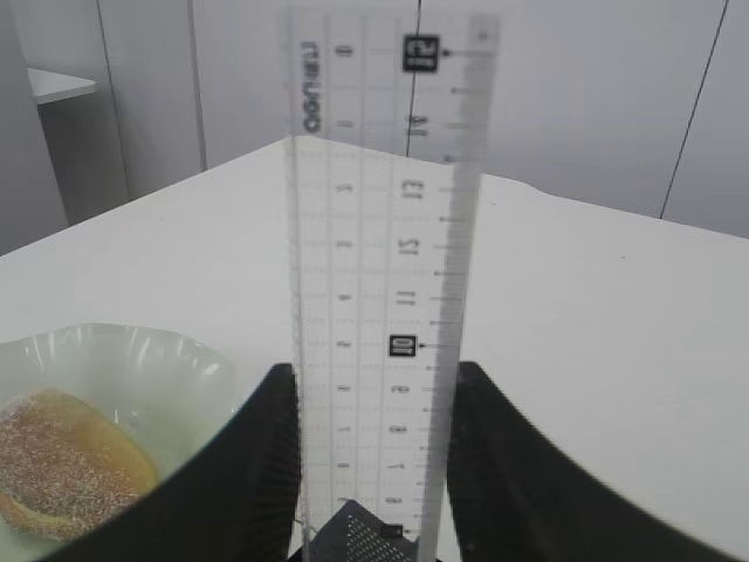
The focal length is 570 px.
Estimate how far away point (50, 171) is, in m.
1.284
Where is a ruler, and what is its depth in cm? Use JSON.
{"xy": [389, 87], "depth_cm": 8.7}
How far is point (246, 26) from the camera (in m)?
1.063
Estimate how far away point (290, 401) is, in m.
0.104
